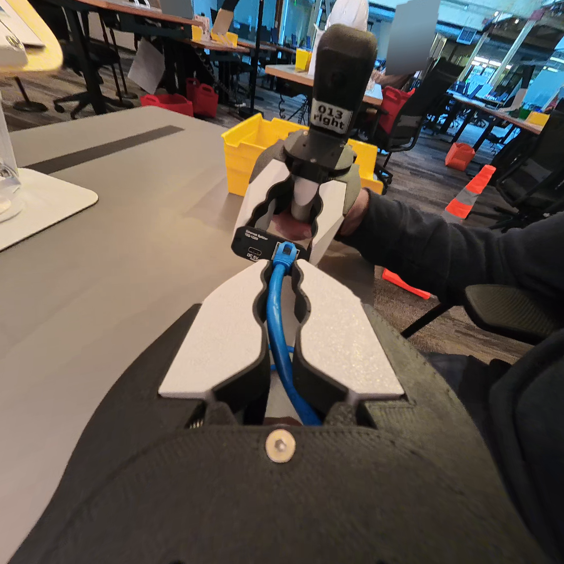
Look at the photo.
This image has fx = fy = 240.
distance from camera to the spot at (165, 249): 333 millimeters
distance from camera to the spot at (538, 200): 1770 millimeters
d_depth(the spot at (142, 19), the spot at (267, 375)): 1738 millimeters
